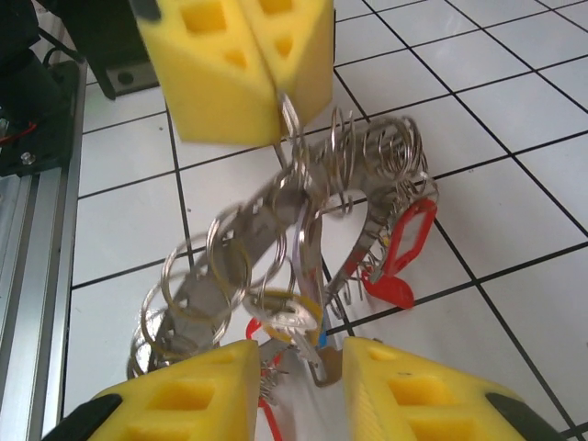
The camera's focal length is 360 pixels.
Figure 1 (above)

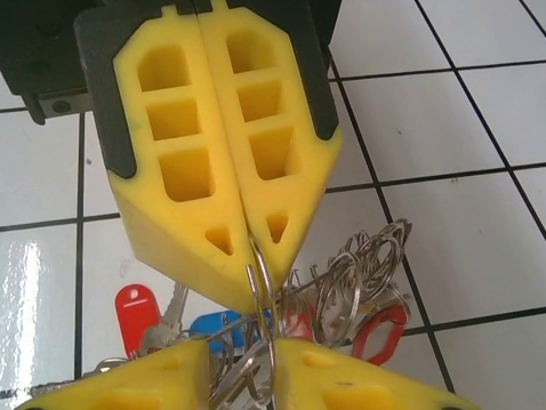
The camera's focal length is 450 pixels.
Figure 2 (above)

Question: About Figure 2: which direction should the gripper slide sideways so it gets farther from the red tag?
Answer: Right.

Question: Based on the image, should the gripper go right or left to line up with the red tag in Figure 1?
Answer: Right.

